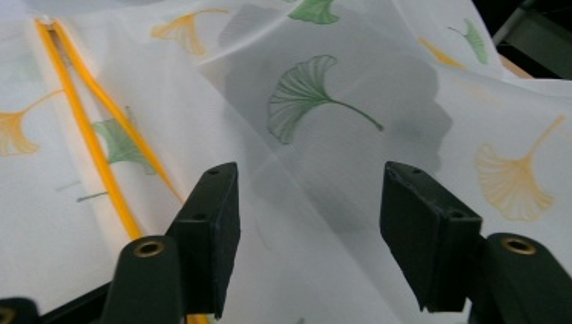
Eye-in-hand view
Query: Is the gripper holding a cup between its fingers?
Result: No, there is no cup between the gripper's fingers.
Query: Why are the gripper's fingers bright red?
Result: They aren't red; the gripper's fingers are black.
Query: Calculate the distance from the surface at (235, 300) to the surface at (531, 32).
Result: Best guess: 1773 millimeters.
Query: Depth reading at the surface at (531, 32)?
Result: Maybe 1425 millimeters.
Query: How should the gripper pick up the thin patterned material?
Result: Pinch a raised fold or a loose edge gently and lift slowly so it doesn't tear or snag.
